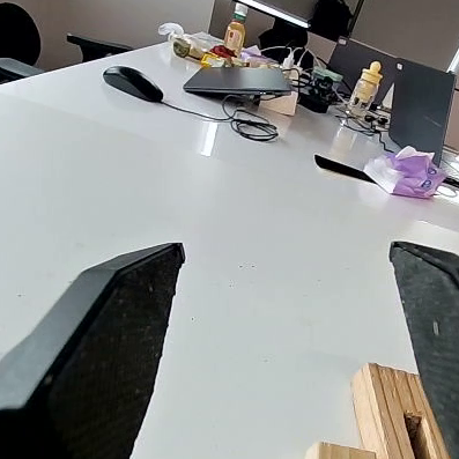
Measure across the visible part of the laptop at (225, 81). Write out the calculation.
Physical size ≈ 23.7 cm
Edges: (187, 81), (288, 81)
Size in pixels = 288 - 187 = 101 px
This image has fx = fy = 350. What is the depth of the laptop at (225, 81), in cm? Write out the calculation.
Depth = focal length × physical size / size in pixels = 350 × 23.7 / 101 = 82.1 cm
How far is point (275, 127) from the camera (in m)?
0.705
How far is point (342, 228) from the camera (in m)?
0.454
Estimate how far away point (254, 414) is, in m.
0.204
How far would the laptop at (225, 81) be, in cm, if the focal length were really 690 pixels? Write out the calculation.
Depth = focal length × physical size / size in pixels = 690 × 23.7 / 101 = 161.9 cm
